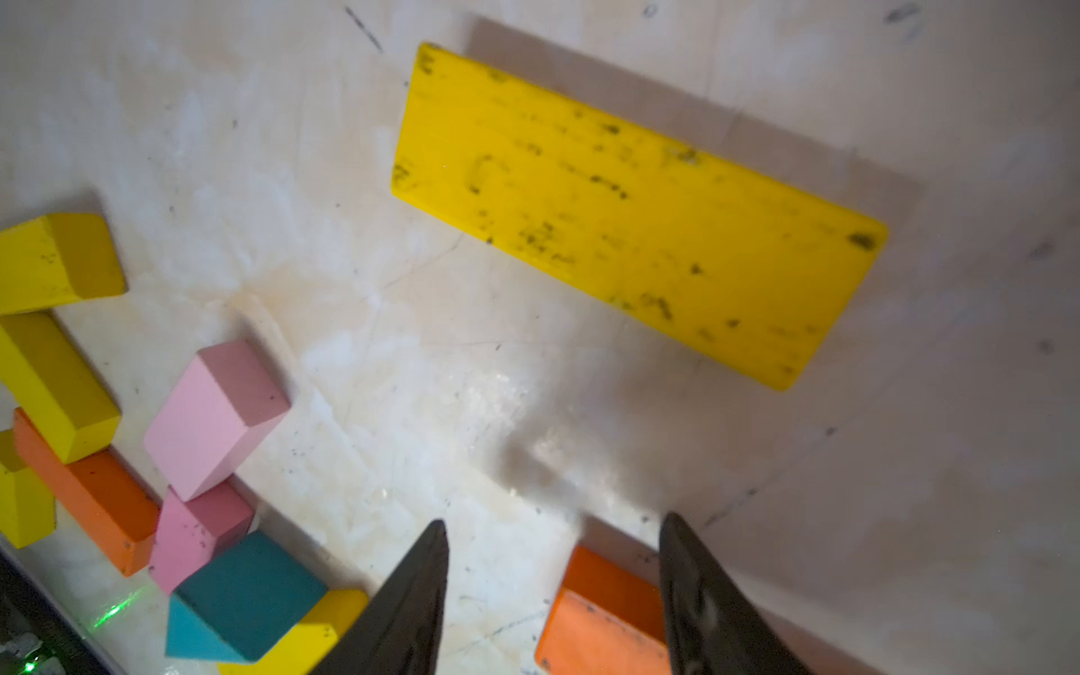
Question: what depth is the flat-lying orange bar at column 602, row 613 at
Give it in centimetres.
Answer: Roughly 9.3 cm

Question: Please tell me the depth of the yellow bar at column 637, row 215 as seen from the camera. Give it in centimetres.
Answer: Roughly 7.1 cm

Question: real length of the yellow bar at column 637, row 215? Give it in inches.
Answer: Roughly 3.6 in

